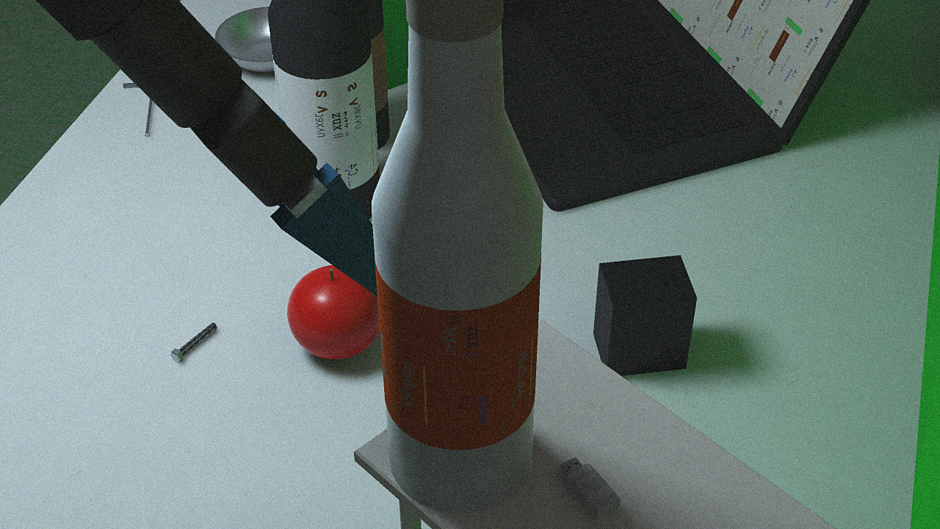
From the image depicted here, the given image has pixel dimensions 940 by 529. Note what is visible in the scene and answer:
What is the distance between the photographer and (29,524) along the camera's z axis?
34.54 inches

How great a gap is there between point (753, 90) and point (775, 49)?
4.3 cm

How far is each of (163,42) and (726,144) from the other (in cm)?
65.8

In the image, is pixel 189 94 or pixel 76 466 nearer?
pixel 189 94

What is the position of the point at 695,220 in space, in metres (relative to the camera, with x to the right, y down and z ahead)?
(0.187, -0.036, 1.100)

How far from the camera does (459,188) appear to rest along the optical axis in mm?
429

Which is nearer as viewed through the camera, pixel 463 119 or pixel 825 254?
pixel 463 119

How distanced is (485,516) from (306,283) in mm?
453

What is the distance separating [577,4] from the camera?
1.324 m

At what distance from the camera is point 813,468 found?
2.983 ft

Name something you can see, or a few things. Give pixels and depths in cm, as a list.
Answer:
- box (644, 314): 93.1 cm
- bottle (457, 269): 44.2 cm

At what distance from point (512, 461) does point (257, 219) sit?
0.623 m

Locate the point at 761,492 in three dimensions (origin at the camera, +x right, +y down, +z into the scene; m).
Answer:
(0.119, 0.093, 0.540)

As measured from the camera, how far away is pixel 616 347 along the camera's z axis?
950 mm

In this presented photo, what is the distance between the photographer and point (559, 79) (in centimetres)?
123.0

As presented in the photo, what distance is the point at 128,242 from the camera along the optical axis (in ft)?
3.555

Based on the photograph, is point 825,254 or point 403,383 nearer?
point 403,383

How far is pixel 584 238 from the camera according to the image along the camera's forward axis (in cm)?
108.5
